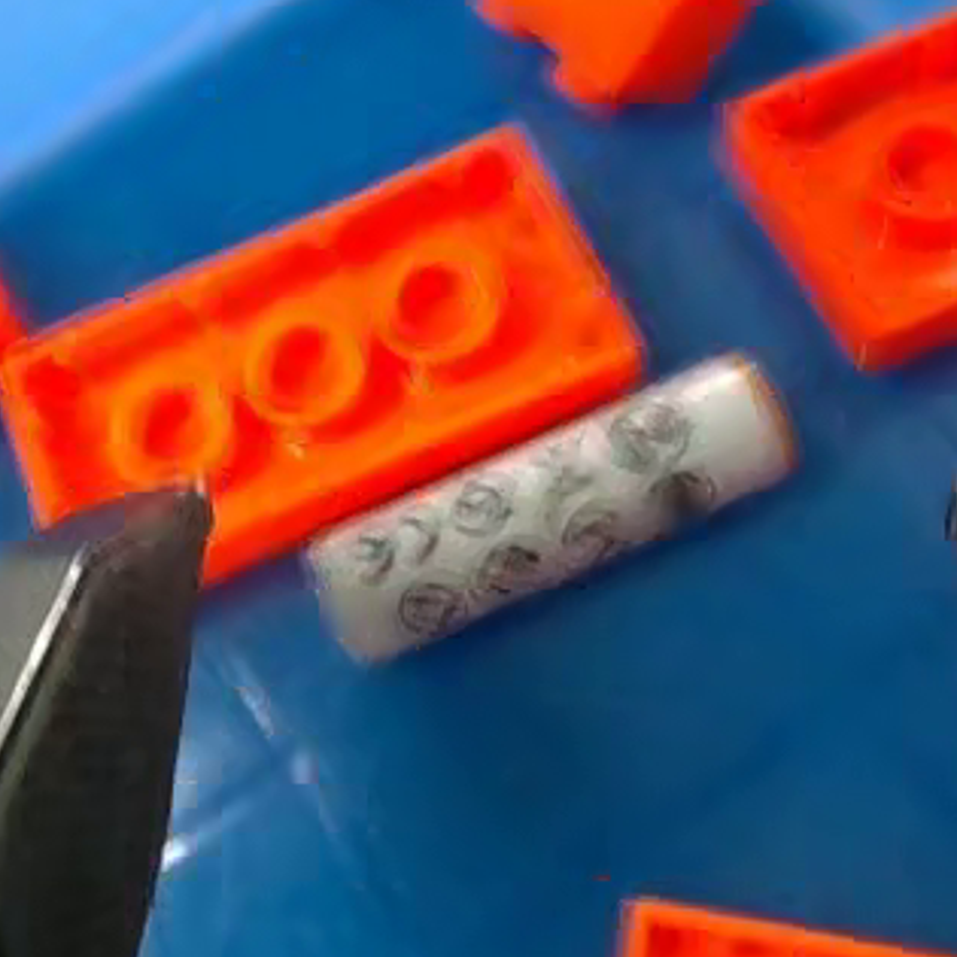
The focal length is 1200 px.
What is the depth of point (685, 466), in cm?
12.2
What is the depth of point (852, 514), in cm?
12.6
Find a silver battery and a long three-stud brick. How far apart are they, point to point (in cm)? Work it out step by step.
Silver battery: pixel (542, 505), depth ~ 12.3 cm
Long three-stud brick: pixel (326, 363), depth ~ 13.3 cm
Difference in the image plane ~ 2.7 cm
Depth difference = 13.3 - 12.3 = 1.0 cm
Total distance = sqrt(difference in the image plane**2 + depth difference**2) = sqrt(2.7**2 + 1.0**2) = 2.9 cm
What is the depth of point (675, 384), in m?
0.126
